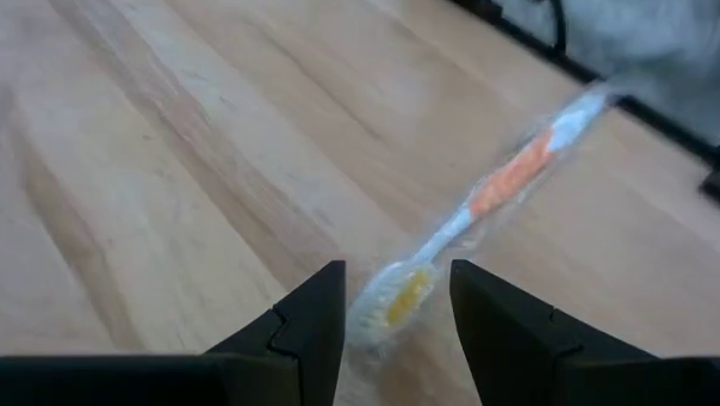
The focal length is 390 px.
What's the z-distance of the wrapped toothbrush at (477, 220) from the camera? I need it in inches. around 5.7 in
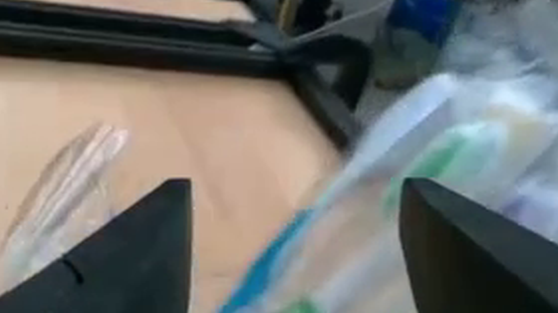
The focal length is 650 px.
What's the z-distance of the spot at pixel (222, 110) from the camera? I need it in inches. around 20.0 in
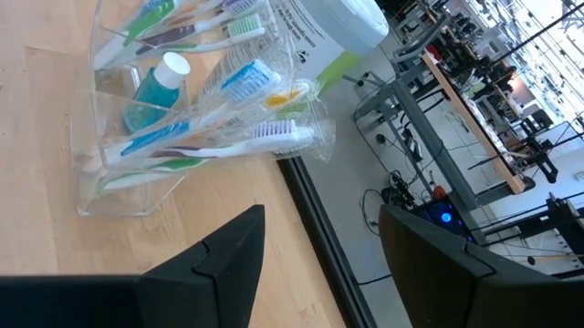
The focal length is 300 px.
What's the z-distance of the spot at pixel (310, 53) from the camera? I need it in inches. around 10.0 in
